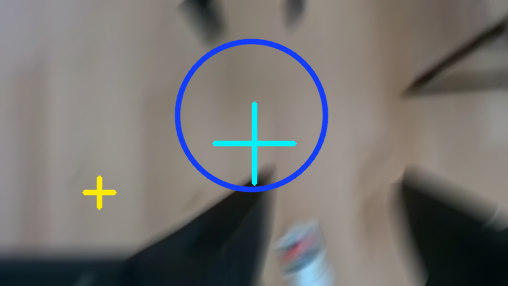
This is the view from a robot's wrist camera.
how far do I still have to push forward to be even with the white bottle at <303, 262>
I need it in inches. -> 6.0 in
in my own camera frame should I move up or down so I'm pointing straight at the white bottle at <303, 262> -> Down
